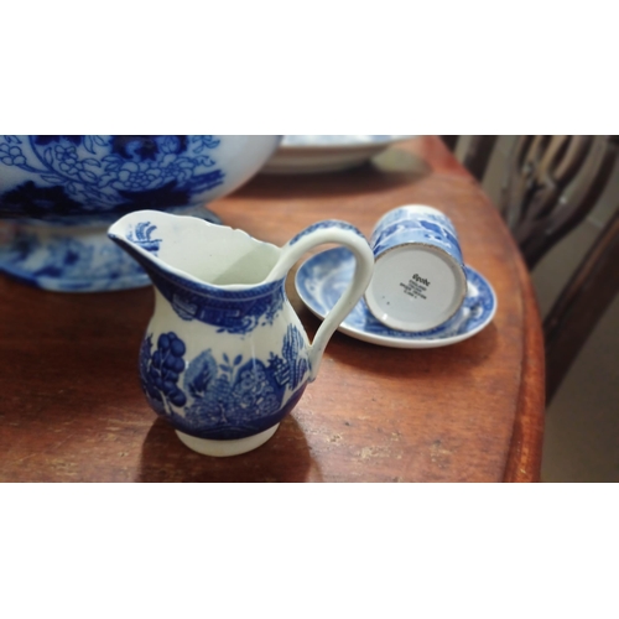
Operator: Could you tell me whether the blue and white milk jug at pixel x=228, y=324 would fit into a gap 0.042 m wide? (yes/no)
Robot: No.
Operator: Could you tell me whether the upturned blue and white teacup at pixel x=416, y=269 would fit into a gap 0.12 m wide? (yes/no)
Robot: Yes.
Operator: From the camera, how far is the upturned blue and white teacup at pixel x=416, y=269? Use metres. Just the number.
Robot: 0.451
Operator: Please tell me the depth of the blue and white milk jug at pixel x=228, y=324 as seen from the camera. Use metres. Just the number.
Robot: 0.355
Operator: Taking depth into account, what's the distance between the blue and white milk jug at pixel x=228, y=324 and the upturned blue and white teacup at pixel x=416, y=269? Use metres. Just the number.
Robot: 0.137
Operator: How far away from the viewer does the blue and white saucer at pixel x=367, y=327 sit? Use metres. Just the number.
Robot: 0.465
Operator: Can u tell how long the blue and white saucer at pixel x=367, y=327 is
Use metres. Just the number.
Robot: 0.115
